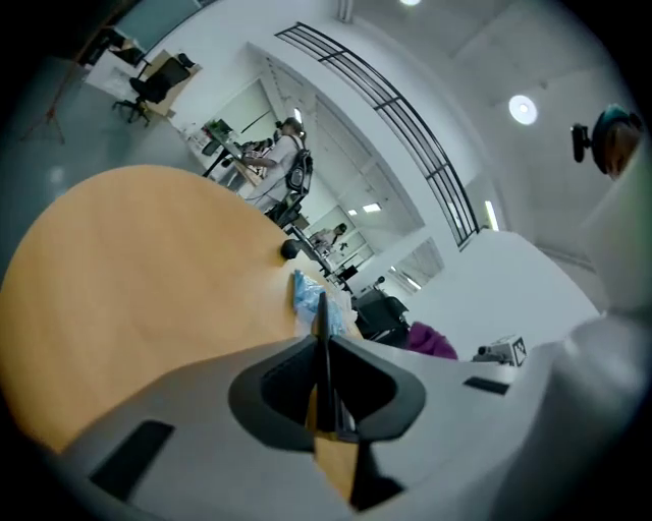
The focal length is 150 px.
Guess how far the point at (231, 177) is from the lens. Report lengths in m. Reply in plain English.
From the viewpoint of this photo, the point at (231, 177) is 2.80 metres away.
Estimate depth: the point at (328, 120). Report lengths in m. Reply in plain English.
The point at (328, 120) has a depth from the camera of 2.64 metres.
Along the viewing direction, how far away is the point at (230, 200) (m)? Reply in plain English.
The range from the camera to the point at (230, 200) is 0.47 metres.
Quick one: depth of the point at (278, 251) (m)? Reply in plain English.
Measured from the camera, the point at (278, 251) is 0.55 metres away.
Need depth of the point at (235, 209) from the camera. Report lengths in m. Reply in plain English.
The point at (235, 209) is at a depth of 0.46 metres.
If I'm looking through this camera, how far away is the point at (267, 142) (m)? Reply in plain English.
The point at (267, 142) appears at a camera distance of 2.60 metres.
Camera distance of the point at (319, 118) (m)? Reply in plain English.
The point at (319, 118) appears at a camera distance of 2.79 metres.
